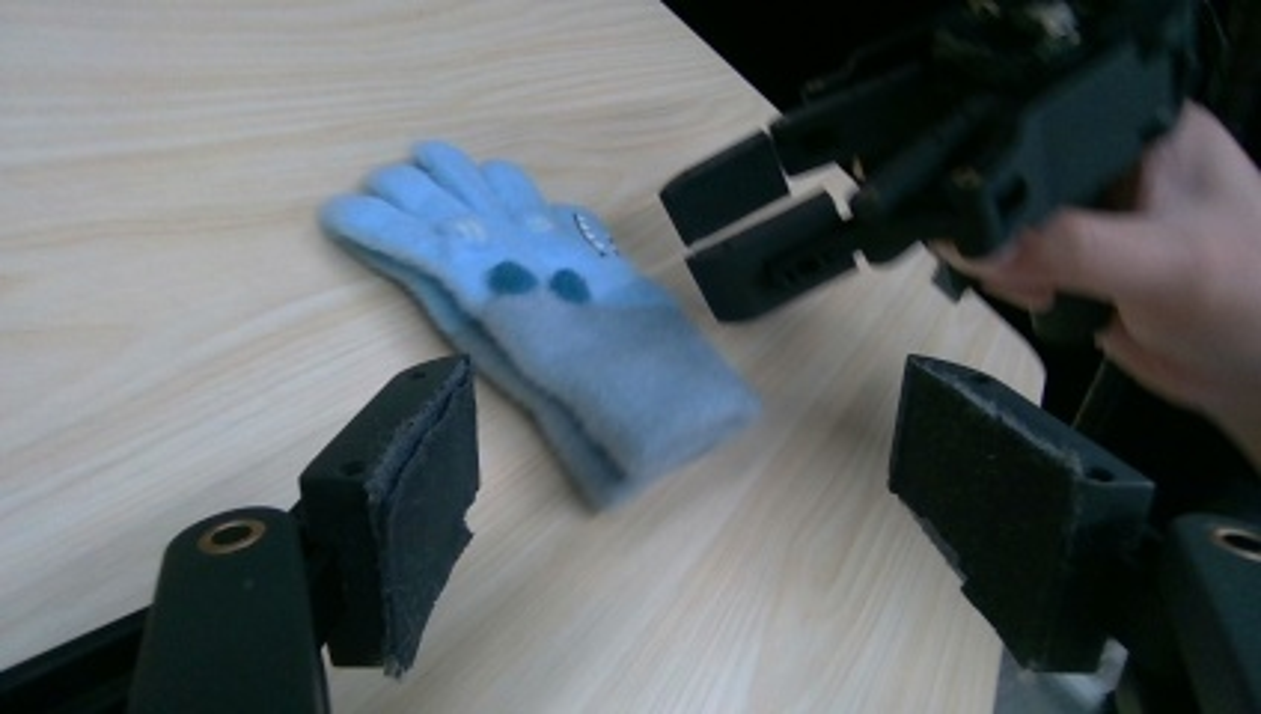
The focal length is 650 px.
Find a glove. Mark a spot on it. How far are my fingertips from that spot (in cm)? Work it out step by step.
Where the fingertips would meet: pixel (685, 400), depth ~ 11.4 cm
Glove: pixel (545, 334), depth ~ 18.0 cm
Forward = object depth - fingertip depth = 18.0 - 11.4 = 6.6 cm
Right of the fingertips ~ -3.3 cm
Down from the fingertips ~ -1.4 cm
Total distance = sqrt(forward**2 + right**2 + down**2) = sqrt(6.6**2 + (-3.3)**2 + (-1.4)**2) = 7.5 cm
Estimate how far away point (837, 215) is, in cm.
16.1
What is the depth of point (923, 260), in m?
0.41
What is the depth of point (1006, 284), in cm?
19.3
